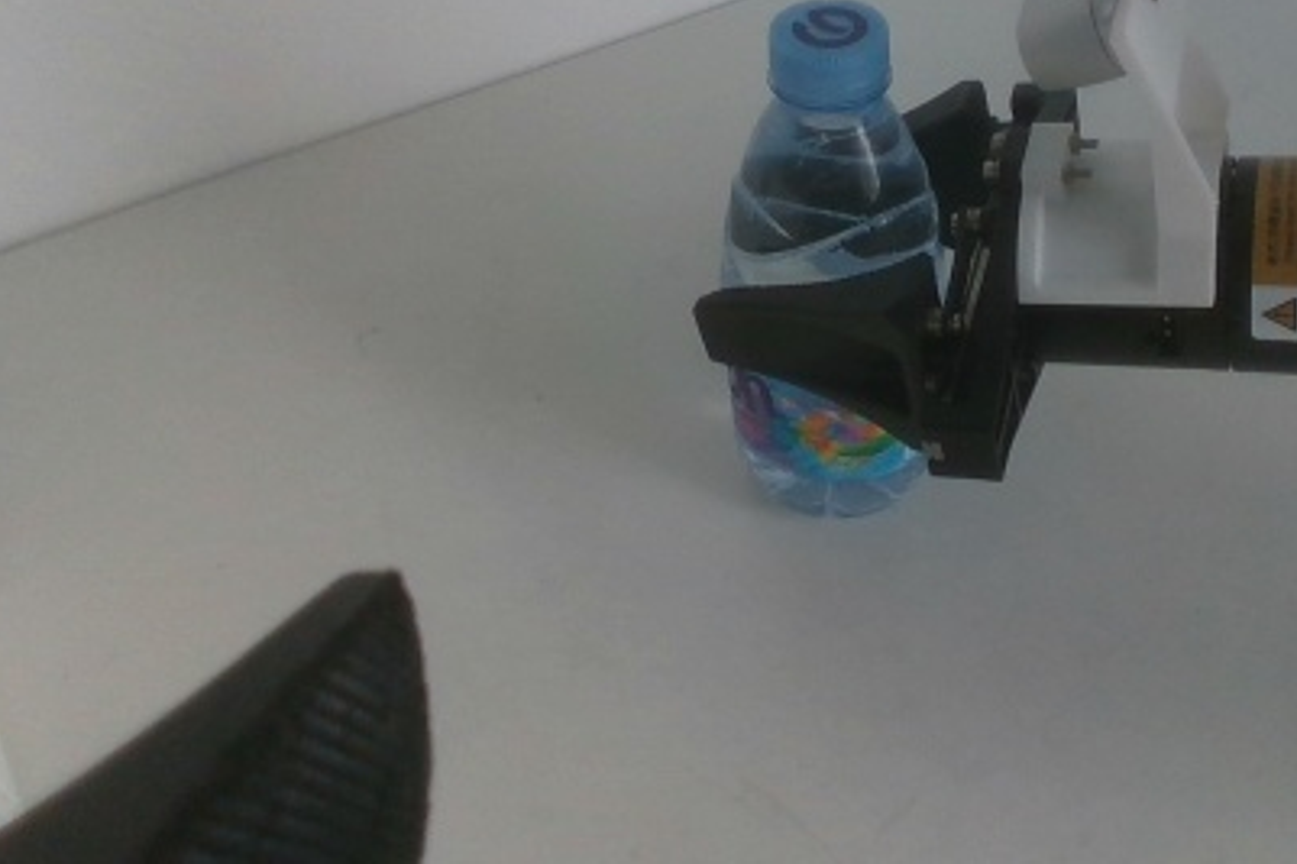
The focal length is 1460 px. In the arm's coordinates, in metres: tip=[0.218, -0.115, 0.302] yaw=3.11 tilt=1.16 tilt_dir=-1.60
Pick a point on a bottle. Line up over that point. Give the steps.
Bottle: pixel (832, 211)
Where the gripper would land: below the picture
Offset right in the picture ≈ -0.006 m
Offset up in the picture ≈ 0.216 m
Picture right, in the arm's axes = (cos(yaw), sin(yaw)) = (cos(3.11), sin(3.11)) = (-1.000, 0.032)
Picture up, in the arm's axes = (-sin(yaw), cos(yaw)) = (-0.032, -1.000)
Move = offset right * picture right + offset up * picture up = -0.006 * (-1.000, 0.032) + 0.216 * (-0.032, -1.000) = (-0.001, -0.216) m
Target = tip + move = (0.218, -0.115) + (-0.001, -0.216) = (0.217, -0.331) m
Distance to move = sqrt((-0.001)^2 + (-0.216)^2) = 0.216 m
Already lined up (within 0.02 m)? 0.216 >= 0.02, so no
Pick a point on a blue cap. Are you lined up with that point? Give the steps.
Blue cap: pixel (826, 37)
Where the gripper would land: below the picture
Offset right in the picture ≈ -0.006 m
Offset up in the picture ≈ 0.232 m
Picture right, in the arm's axes = (cos(yaw), sin(yaw)) = (cos(3.11), sin(3.11)) = (-1.000, 0.032)
Picture up, in the arm's axes = (-sin(yaw), cos(yaw)) = (-0.032, -1.000)
Move = offset right * picture right + offset up * picture up = -0.006 * (-1.000, 0.032) + 0.232 * (-0.032, -1.000) = (-0.001, -0.232) m
Target = tip + move = (0.218, -0.115) + (-0.001, -0.232) = (0.217, -0.347) m
Distance to move = sqrt((-0.001)^2 + (-0.232)^2) = 0.232 m
Lined up (within 0.02 m)? 0.232 >= 0.02, so no
